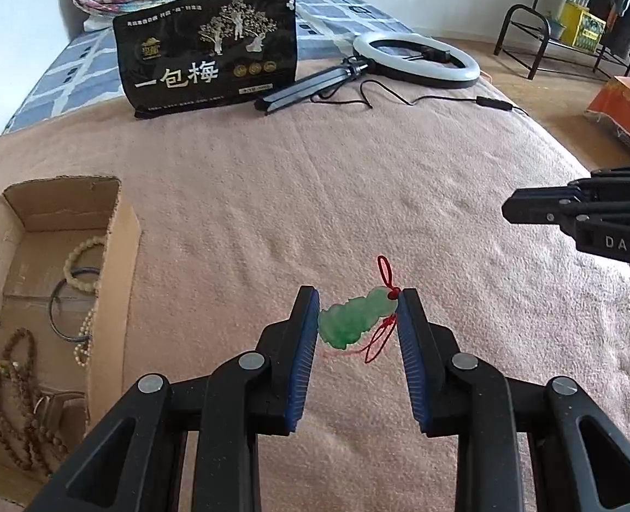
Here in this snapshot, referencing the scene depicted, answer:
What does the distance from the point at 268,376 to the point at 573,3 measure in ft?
7.821

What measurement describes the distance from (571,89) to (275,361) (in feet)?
7.469

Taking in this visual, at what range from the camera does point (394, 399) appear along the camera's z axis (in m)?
0.217

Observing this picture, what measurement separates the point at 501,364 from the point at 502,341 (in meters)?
0.021

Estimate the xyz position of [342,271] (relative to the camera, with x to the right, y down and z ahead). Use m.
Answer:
(0.022, 0.013, 0.275)

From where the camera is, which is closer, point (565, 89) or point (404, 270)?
point (404, 270)

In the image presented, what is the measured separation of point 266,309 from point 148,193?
18.1 centimetres

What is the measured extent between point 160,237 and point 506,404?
293mm

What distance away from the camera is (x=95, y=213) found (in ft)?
0.870

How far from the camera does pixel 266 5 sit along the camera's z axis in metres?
0.325

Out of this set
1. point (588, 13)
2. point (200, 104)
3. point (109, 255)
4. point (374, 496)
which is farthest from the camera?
point (588, 13)

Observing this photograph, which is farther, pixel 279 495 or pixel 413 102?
pixel 413 102

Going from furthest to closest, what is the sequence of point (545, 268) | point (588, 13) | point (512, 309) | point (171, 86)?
1. point (588, 13)
2. point (171, 86)
3. point (545, 268)
4. point (512, 309)

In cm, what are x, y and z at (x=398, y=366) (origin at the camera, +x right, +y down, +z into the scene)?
(5.8, 8.1, 23.0)

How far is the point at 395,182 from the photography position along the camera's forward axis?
0.340 m

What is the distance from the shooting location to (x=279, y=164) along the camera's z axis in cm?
34.8

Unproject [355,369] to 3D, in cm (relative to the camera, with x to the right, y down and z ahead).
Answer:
(2.7, 8.0, 22.9)

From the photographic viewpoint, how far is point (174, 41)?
32.6 cm

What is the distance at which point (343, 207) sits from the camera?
31.7 centimetres

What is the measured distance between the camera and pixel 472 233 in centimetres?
30.3

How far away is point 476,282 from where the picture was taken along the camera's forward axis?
27.2 cm

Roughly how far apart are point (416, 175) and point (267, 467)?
0.312 metres

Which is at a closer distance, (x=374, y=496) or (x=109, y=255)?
(x=374, y=496)
